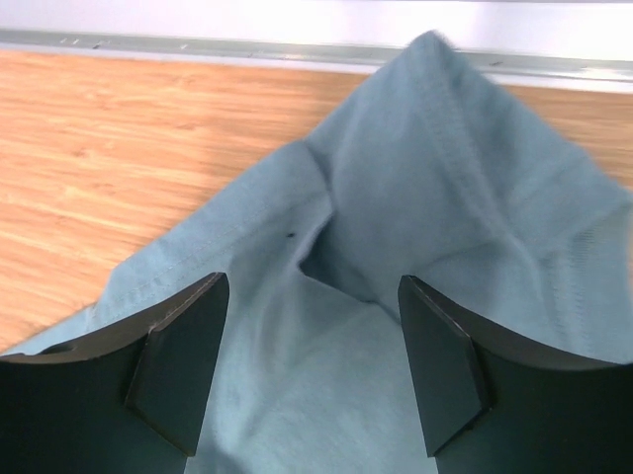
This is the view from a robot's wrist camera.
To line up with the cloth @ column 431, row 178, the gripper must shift right.
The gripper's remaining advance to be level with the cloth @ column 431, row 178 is 3.4 centimetres.
